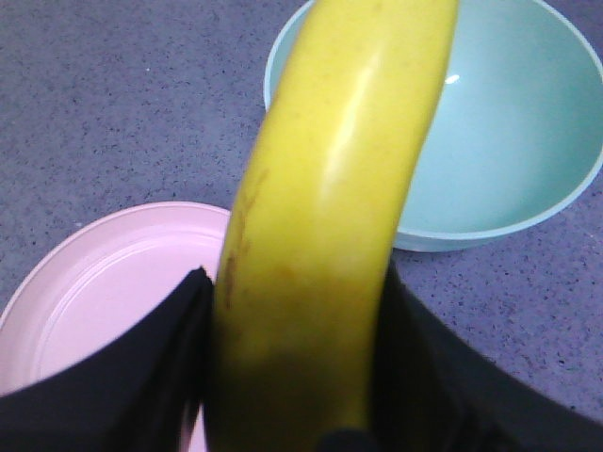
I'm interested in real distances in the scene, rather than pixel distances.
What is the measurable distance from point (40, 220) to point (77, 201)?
0.03 m

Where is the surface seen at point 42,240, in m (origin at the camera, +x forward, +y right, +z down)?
(0.337, -0.188, 0.026)

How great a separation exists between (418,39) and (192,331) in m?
0.08

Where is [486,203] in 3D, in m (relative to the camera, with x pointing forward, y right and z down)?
(0.311, 0.123, -0.001)

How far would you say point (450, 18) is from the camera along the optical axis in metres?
0.11

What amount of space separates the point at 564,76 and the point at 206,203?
10.08 inches

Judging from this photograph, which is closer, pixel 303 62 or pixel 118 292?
pixel 303 62

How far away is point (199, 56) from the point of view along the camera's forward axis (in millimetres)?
413

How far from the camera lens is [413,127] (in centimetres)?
10.3

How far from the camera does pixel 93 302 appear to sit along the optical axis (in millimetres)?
310

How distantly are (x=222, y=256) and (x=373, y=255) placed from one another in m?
0.04

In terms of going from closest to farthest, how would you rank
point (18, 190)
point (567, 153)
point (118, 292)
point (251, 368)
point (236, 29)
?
point (251, 368) < point (567, 153) < point (118, 292) < point (18, 190) < point (236, 29)

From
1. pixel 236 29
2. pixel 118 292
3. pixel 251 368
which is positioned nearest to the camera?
pixel 251 368

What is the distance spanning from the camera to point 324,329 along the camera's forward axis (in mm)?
96

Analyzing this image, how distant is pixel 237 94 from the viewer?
15.46 inches

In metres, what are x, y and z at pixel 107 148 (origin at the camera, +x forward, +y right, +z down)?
(0.371, -0.155, -0.045)

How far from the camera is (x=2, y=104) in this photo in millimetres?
395

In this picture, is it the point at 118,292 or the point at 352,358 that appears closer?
the point at 352,358

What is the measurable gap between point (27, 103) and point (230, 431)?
15.34 inches

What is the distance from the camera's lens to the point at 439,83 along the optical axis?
10.9cm

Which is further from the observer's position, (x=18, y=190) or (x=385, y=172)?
(x=18, y=190)

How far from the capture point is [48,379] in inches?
2.78

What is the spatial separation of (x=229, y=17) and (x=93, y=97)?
0.468 ft
